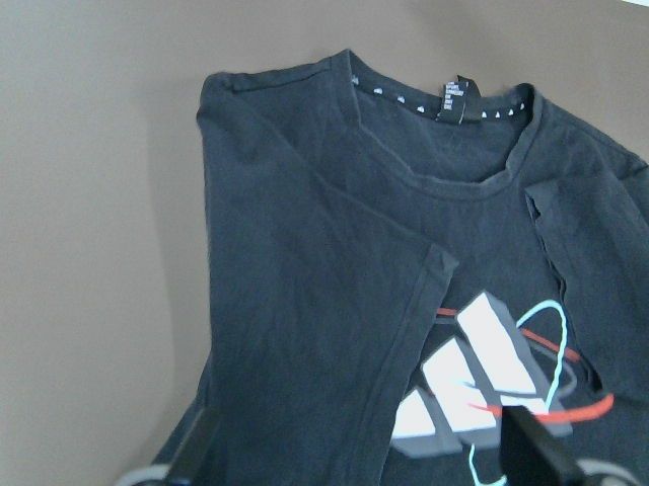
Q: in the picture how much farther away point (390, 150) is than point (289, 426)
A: 0.097 m.
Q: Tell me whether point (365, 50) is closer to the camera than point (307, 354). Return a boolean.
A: False
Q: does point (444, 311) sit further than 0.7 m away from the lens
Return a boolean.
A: False
